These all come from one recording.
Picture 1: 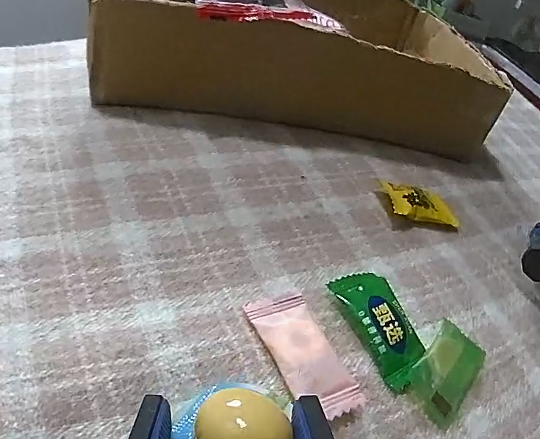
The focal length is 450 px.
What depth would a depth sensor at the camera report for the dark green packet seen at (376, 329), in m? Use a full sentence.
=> From the viewpoint of this photo, the dark green packet seen at (376, 329) is 0.154 metres away.
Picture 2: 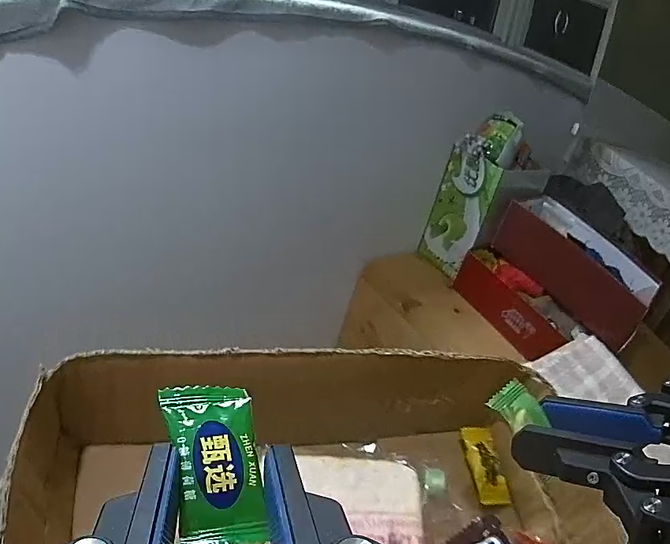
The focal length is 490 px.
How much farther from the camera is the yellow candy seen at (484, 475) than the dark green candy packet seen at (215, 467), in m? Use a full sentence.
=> The distance from the camera to the yellow candy seen at (484, 475) exceeds that to the dark green candy packet seen at (215, 467) by 0.136 metres.
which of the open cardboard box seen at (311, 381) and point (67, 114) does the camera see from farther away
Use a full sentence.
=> Between point (67, 114) and the open cardboard box seen at (311, 381), the one that lies farther from the camera is point (67, 114).
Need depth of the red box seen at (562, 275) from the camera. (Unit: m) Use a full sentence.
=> The distance between the camera and the red box seen at (562, 275) comes out to 0.784 metres.
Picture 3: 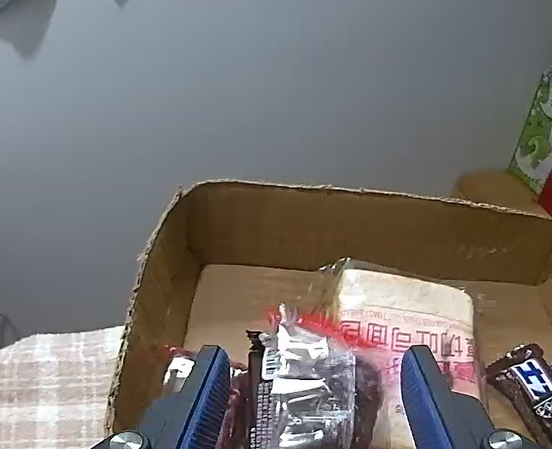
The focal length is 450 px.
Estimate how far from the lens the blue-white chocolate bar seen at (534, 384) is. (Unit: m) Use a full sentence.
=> The blue-white chocolate bar seen at (534, 384) sits 0.200 metres from the camera.
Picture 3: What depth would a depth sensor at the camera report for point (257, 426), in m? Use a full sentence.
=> The distance from the camera to point (257, 426) is 0.140 metres.
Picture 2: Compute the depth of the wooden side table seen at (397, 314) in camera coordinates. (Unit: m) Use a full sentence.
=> The image puts the wooden side table seen at (397, 314) at a depth of 0.831 metres.
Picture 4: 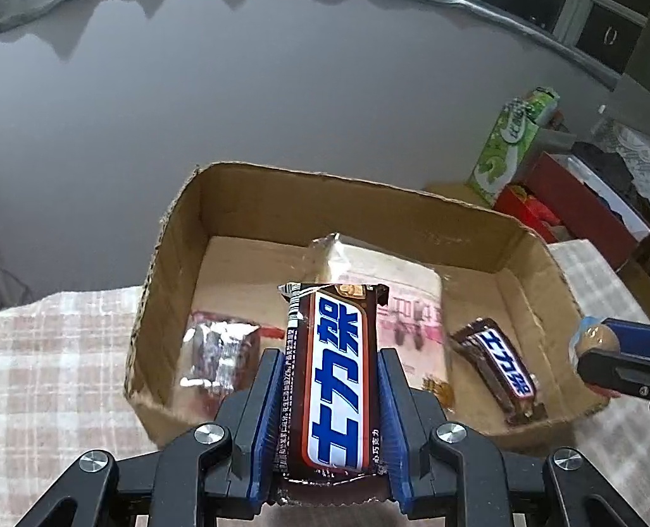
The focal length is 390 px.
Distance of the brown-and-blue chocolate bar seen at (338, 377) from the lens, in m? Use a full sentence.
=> The range from the camera to the brown-and-blue chocolate bar seen at (338, 377) is 0.105 metres.
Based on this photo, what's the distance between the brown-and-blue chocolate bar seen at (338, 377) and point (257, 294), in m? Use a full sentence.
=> From the brown-and-blue chocolate bar seen at (338, 377) to point (257, 294) it is 0.153 metres.
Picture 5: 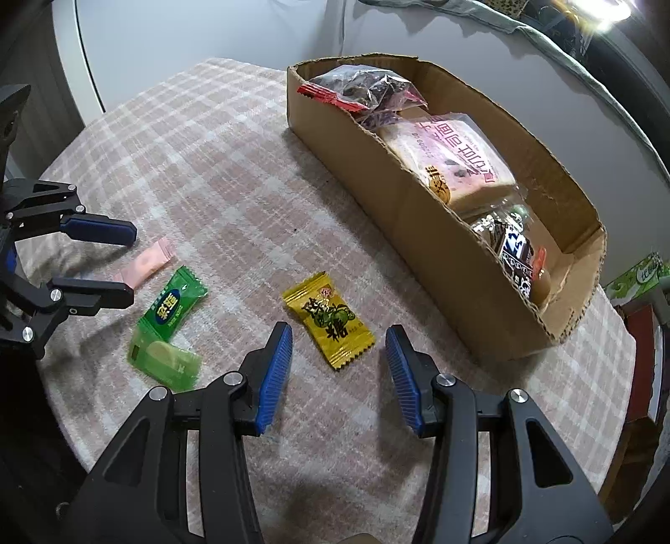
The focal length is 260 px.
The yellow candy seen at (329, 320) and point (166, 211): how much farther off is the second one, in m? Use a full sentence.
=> Point (166, 211) is more remote from the camera than the yellow candy seen at (329, 320) by 0.029 metres.
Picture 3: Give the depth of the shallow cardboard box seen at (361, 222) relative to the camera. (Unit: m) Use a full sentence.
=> Along the camera's viewing axis, the shallow cardboard box seen at (361, 222) is 0.265 metres out.
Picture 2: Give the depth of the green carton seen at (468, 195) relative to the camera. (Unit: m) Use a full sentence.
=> In camera coordinates, the green carton seen at (468, 195) has a depth of 0.851 metres.
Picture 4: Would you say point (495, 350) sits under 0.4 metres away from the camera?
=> Yes
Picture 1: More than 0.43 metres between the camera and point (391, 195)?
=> No
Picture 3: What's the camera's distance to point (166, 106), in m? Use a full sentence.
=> From the look of it, point (166, 106) is 0.589 metres from the camera.
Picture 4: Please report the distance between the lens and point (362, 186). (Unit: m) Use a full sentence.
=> The camera sees point (362, 186) at a depth of 0.262 metres.
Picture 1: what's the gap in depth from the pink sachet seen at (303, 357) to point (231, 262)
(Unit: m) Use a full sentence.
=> Point (231, 262) is farther from the camera than the pink sachet seen at (303, 357) by 0.032 metres.
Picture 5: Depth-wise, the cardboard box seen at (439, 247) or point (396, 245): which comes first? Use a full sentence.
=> Looking at the cardboard box seen at (439, 247) and point (396, 245), the camera sits closer to the cardboard box seen at (439, 247).
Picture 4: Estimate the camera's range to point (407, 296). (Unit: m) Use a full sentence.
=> Looking through the camera, point (407, 296) is about 0.228 metres away.
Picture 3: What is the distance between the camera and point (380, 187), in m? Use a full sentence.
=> The distance from the camera to point (380, 187) is 0.806 metres.
